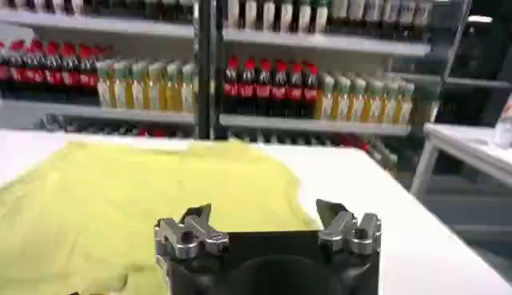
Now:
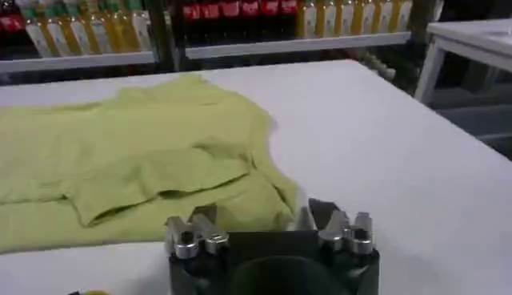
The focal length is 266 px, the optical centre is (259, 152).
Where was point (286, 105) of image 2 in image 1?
[308, 180]
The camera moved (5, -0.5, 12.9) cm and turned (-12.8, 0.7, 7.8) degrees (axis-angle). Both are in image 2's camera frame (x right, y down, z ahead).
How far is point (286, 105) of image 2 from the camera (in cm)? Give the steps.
Match in image 1: (308, 180)
Lens distortion: small
Corrected for the turn = (308, 180) rotated by (12.8, -0.7, -7.8) degrees = (304, 114)
Shift in x = 304 - 286 = 18 px
Pixels from centre = 304 - 259 = 45 px
Depth = (focal length * move right - pixels from centre * move ahead) / shift = (266 * 5 - 45 * 12.9) / 18 = (1330 - 580.5) / 18 = 749.5 / 18 = 41.6 cm
